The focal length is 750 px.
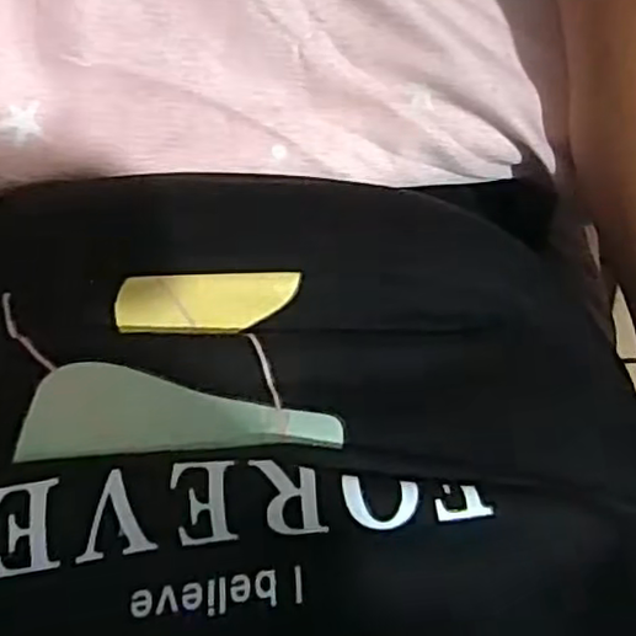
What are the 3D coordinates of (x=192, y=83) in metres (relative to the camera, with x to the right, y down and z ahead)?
(-0.049, -0.094, 0.293)

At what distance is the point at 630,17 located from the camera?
0.241 metres

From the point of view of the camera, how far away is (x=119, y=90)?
0.962 feet

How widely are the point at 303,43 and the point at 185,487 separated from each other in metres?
0.179

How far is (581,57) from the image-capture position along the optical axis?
0.269 metres

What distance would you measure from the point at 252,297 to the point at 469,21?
0.494ft

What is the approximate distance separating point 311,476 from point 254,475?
1.3 centimetres

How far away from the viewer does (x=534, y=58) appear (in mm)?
293

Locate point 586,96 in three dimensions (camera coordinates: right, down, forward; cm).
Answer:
(10.8, -8.8, 27.7)

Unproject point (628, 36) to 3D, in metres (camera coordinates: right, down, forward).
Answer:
(0.113, -0.101, 0.245)

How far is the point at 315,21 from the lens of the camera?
0.288 m

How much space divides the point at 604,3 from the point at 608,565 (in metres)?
0.184

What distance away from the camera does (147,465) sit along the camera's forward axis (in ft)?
0.628

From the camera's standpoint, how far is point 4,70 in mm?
289

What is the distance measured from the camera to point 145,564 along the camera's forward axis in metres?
0.192

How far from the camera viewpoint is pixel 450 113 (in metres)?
0.299
